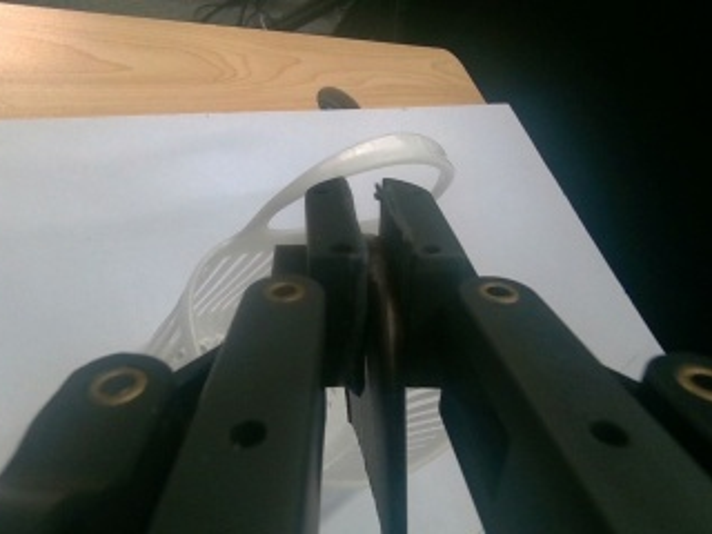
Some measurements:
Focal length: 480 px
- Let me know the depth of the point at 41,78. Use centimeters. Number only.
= 26.6
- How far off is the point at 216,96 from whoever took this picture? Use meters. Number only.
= 0.341
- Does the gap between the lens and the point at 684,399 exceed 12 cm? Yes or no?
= No
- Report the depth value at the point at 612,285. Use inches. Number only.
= 20.6
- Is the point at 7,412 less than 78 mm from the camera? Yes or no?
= No
